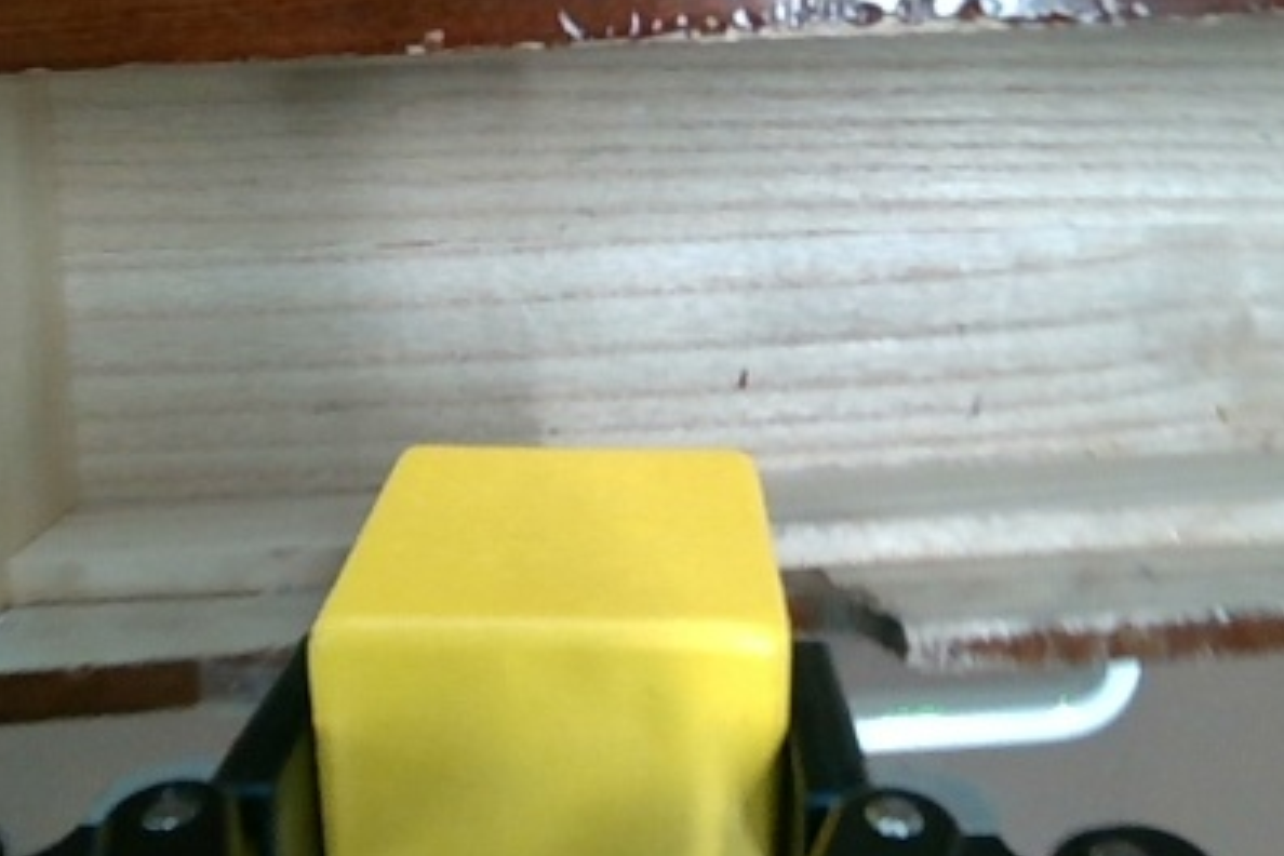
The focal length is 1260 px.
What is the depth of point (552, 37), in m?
0.20
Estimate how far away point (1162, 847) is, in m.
0.11
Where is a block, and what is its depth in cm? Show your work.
Pixel: (552, 714)
Edge pixels: (316, 736), (789, 736)
Size in the image = 789 − 316 = 473 px
Physical size ≈ 5.0 cm
Distance from the camera = focal length × physical size ÷ size in the image = 1260 × 5.0 ÷ 473 = 13.3 cm
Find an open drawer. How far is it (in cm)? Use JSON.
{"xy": [685, 329], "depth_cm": 28.6}
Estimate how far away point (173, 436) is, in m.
0.28
